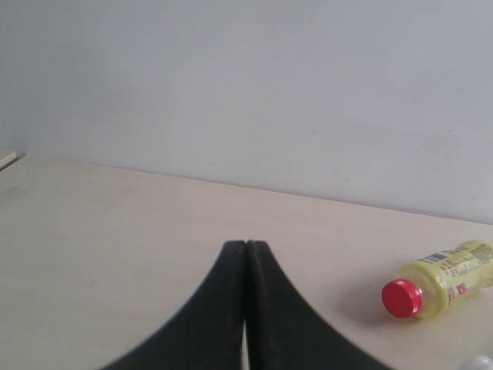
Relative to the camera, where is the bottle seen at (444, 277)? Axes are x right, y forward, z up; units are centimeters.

22.7, 43.8, -12.6

